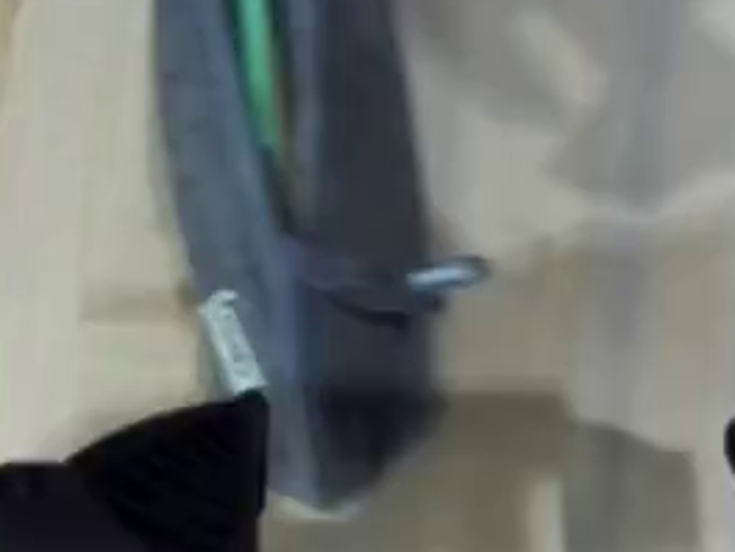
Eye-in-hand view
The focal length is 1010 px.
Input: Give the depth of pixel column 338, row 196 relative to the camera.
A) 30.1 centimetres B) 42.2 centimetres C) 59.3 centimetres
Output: A) 30.1 centimetres
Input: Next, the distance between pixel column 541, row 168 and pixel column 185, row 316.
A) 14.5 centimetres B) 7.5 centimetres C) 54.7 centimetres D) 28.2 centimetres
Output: A) 14.5 centimetres
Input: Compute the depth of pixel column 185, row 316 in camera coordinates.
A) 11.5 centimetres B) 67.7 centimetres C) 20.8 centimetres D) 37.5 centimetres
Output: D) 37.5 centimetres
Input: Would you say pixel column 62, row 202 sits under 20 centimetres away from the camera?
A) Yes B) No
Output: B) No
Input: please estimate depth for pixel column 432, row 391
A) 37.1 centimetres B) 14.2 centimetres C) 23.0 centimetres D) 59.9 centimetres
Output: A) 37.1 centimetres
